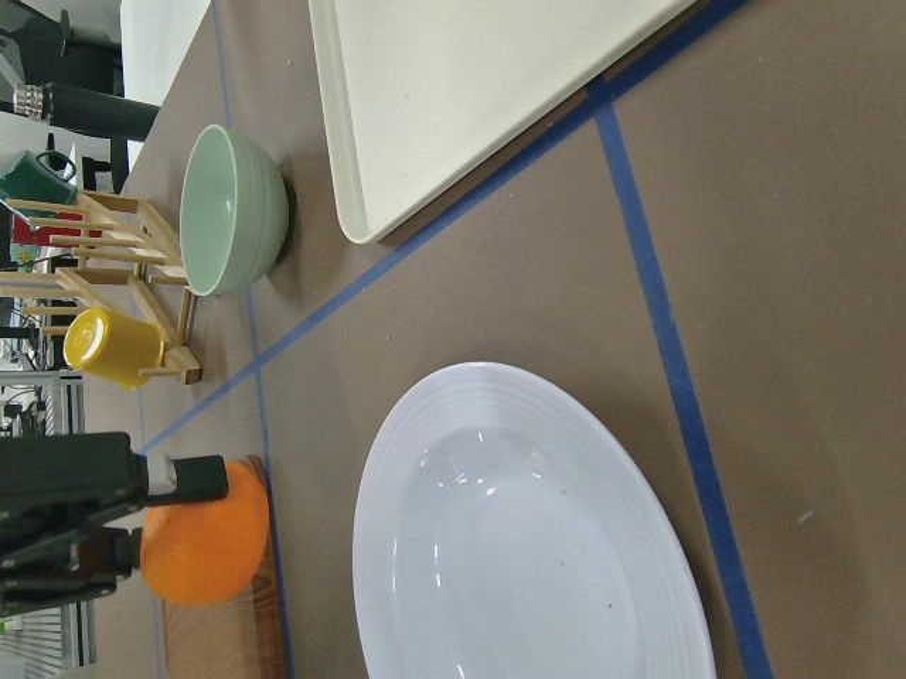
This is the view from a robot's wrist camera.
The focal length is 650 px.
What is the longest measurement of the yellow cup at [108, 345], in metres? 0.095m.
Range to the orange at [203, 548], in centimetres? 44.4cm.
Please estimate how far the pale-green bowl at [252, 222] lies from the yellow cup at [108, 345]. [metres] 0.251m.
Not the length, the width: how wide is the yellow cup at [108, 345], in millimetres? 60mm.
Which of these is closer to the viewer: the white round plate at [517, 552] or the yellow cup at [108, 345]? The white round plate.
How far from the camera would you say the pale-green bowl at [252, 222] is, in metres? 0.442m.
